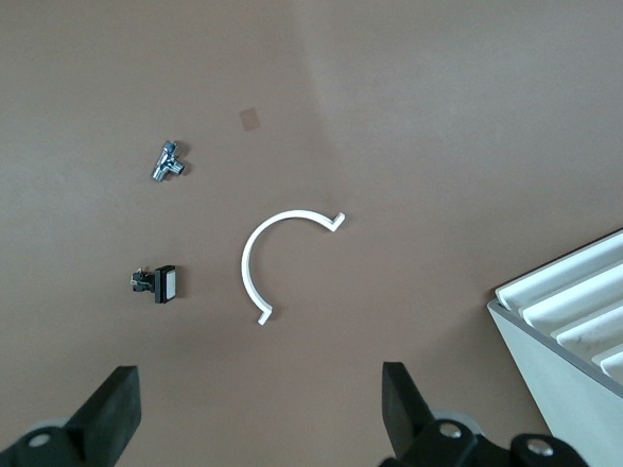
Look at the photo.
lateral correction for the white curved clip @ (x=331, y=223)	right
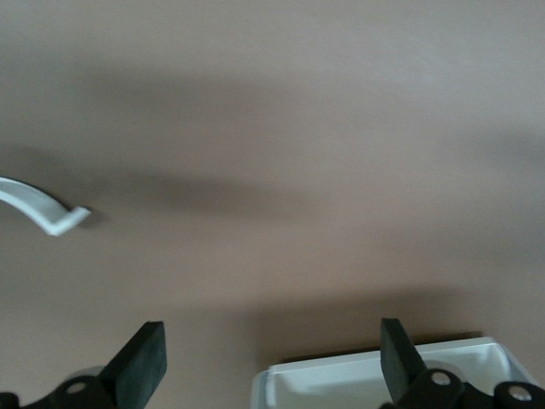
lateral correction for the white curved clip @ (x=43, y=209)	left
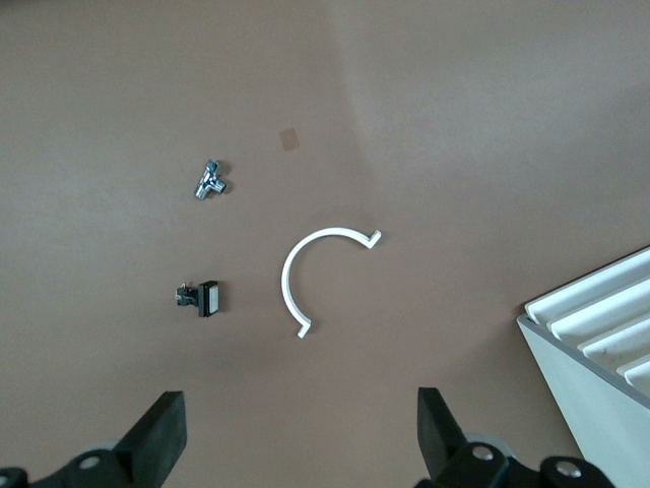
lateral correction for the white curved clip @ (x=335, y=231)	right
